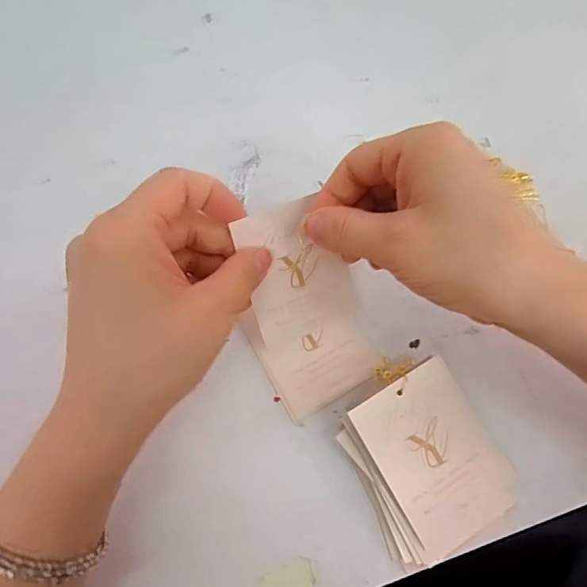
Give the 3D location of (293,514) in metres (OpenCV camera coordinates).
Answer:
(0.000, 0.121, 0.246)

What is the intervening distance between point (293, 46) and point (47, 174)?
21.2 cm

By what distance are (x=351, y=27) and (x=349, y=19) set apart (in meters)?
0.011

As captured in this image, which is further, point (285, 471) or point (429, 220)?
point (285, 471)

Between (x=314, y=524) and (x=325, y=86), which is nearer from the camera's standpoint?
(x=314, y=524)

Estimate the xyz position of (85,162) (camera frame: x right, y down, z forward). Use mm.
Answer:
(-152, -96, 328)

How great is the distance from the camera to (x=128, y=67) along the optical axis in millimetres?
357

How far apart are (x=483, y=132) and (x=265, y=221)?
196 mm

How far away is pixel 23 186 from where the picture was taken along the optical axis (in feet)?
1.055

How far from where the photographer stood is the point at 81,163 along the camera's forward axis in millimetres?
328

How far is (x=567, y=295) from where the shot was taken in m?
0.165

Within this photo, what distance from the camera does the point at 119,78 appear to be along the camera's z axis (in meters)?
0.354

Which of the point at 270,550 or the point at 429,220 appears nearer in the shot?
the point at 429,220

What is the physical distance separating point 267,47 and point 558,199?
24.6 centimetres

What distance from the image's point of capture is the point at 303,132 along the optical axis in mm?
328

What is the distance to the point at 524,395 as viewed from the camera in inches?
10.37

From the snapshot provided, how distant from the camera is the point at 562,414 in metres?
0.258

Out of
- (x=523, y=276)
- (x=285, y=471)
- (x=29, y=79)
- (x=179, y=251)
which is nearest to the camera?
(x=523, y=276)

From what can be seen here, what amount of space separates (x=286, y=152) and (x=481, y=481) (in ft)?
0.789

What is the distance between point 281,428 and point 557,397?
0.526ft

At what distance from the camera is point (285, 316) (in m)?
0.257

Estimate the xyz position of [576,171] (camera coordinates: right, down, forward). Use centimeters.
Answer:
(20.1, -8.6, 31.9)

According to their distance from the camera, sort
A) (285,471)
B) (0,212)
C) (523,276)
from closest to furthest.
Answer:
(523,276), (285,471), (0,212)
